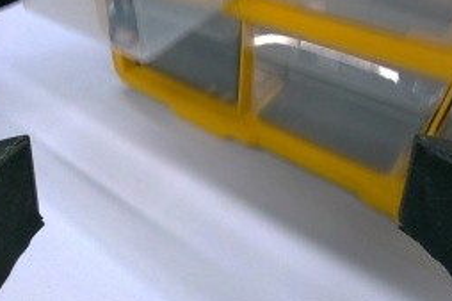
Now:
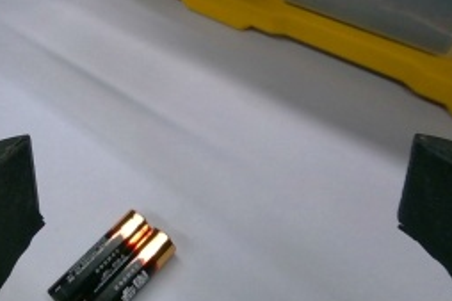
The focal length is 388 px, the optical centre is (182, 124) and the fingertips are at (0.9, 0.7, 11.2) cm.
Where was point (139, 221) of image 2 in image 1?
out of view
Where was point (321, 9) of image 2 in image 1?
[288, 128]
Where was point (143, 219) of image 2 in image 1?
out of view
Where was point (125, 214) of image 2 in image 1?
out of view
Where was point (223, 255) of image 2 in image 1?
out of view
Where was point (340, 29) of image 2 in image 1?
[304, 146]
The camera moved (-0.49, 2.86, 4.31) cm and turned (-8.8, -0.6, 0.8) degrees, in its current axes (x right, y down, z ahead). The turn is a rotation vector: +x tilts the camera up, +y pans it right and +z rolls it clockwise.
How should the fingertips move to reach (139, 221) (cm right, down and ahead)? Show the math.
In image 1: out of view, so can't triangulate
Estimated depth ≈ 17.4 cm
Right of the camera = (x - centre x) · depth / focal length = (139 - 182) · 17.4 / 388 = -1.9 cm
Down from the camera = (y - centre y) · depth / focal length = (221 - 124) · 17.4 / 388 = 4.3 cm
Offset = (right, down, depth) - fingertips = (-1.9, 4.3, 17.4) - (0.9, 0.7, 11.2) = (-2.8, 3.6, 6.2) cm
Would the fingertips close on that exact spot? no
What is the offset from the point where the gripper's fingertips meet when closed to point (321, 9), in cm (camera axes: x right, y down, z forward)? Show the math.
In image 1: (288, 128)
Lens distortion: small
With the camera's turn undone = (288, 128) rotated by (8.8, 0.6, -0.8) degrees = (293, 66)
Disparity in y = 66 - 9 = 57 px
Pixels from centre = 66 - 124 = -58 px
Depth = (focal length · move down - pixels from centre · move ahead) / disparity = (388 · 2.86 - (-58) · 4.31) / 57 = (1109.68 - (-249.98)) / 57 = 1359.66 / 57 = 23.9 cm
Right of the camera = (x - centre x) · depth / focal length = (321 - 182) · 23.9 / 388 = 8.6 cm
Down from the camera = (y - centre y) · depth / focal length = (9 - 124) · 23.9 / 388 = -7.1 cm
Offset = (right, down, depth) - fingertips = (8.6, -7.1, 23.9) - (0.9, 0.7, 11.2) = (7.7, -7.8, 12.7) cm
Would the fingertips close on that exact spot? no
